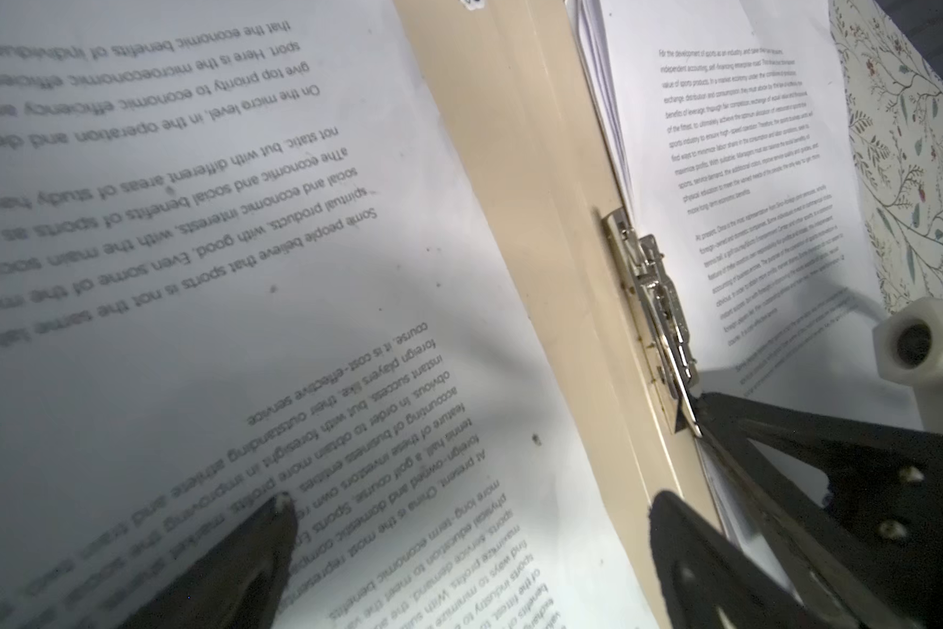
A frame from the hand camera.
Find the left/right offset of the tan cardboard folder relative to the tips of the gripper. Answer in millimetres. right 13 millimeters
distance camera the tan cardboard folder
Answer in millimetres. 143 millimeters
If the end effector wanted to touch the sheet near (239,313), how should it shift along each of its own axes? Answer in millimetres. left 61 millimeters; up 43 millimeters; forward 25 millimeters
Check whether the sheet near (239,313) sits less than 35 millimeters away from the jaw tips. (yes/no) no
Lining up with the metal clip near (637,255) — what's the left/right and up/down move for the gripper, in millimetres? right 75 millimeters; up 35 millimeters
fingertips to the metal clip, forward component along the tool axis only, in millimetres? 90 millimeters
